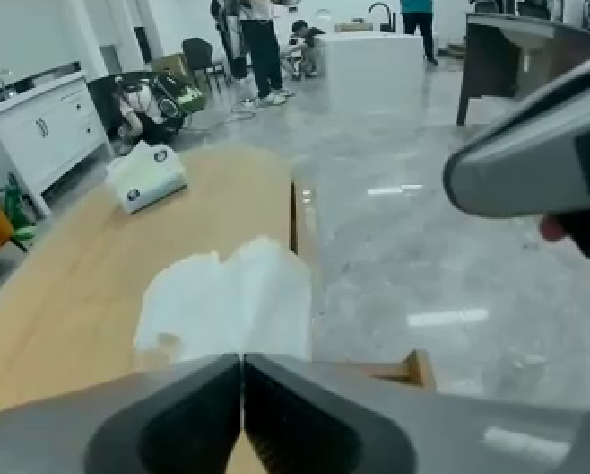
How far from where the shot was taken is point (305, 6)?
143.50 inches

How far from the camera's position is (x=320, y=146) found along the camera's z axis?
1.58 m

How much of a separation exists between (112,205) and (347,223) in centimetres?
81.2

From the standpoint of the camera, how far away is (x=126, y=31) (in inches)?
94.80

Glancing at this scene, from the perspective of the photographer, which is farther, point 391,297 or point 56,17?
point 56,17

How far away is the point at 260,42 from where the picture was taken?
79.81 inches

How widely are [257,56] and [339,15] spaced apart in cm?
287.4

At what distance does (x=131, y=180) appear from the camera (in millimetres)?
404

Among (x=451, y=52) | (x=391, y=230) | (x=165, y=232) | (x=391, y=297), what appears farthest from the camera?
(x=451, y=52)

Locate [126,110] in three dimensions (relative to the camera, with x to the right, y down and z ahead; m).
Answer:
(-1.172, -0.913, 1.557)

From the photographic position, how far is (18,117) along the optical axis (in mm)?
985

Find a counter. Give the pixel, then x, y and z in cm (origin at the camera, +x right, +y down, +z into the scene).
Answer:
(388,58), at (72.7, -126.8, 174.9)

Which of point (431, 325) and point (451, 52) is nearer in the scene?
point (431, 325)

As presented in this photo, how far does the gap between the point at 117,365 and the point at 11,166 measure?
1.75m

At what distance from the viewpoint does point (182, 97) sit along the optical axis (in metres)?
1.57

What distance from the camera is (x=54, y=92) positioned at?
121.6 centimetres

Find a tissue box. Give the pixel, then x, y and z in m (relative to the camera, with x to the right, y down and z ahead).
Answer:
[149, 180], at (-0.252, -0.099, 0.422)

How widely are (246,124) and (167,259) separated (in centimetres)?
191.2

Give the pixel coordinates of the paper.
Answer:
(230, 298)

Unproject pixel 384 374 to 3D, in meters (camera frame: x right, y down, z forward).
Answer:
(0.097, 0.142, 0.271)
